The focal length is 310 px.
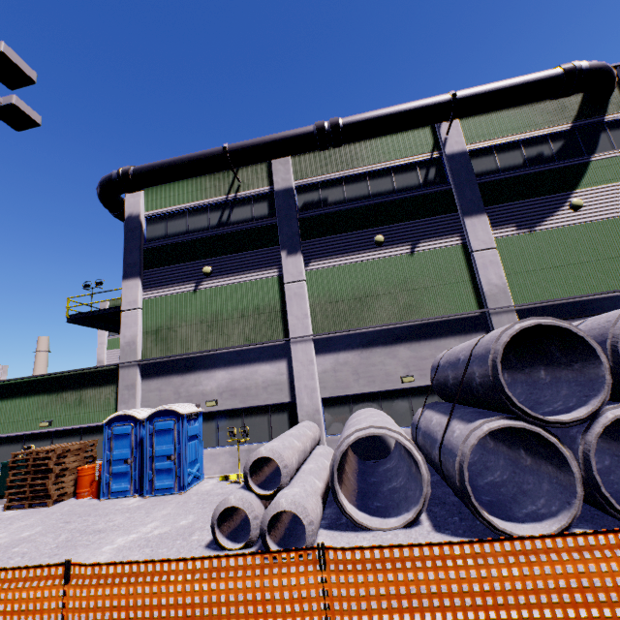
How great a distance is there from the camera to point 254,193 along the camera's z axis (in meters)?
15.4

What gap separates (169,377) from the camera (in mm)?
13836

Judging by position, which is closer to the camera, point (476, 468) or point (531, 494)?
point (531, 494)

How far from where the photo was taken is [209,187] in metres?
15.9

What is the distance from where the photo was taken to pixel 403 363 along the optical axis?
12.4 meters

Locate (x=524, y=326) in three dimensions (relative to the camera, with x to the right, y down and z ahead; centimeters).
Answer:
(417, 33, 603)

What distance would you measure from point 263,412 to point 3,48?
484 inches

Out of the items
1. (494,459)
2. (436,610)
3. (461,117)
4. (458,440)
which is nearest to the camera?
(436,610)

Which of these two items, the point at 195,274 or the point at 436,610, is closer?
the point at 436,610

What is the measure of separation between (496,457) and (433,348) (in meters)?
4.69

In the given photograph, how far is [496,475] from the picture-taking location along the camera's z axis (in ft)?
26.0

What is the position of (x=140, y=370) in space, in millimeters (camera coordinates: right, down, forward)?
(-7681, 2751, 14086)

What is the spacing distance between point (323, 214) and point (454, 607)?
44.9 ft

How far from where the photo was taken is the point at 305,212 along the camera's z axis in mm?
14680

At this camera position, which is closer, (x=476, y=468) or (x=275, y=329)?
(x=476, y=468)

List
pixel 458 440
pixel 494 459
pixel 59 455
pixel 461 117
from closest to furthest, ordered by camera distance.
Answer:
pixel 458 440 < pixel 494 459 < pixel 59 455 < pixel 461 117

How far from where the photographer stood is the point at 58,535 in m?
8.16

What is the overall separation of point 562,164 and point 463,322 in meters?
8.22

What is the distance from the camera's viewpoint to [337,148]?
1522cm

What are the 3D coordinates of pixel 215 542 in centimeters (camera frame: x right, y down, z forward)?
(-192, 473, 629)

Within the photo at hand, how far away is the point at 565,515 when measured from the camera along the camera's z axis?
17.4ft

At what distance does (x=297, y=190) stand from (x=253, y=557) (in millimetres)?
14566

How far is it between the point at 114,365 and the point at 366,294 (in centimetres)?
1192
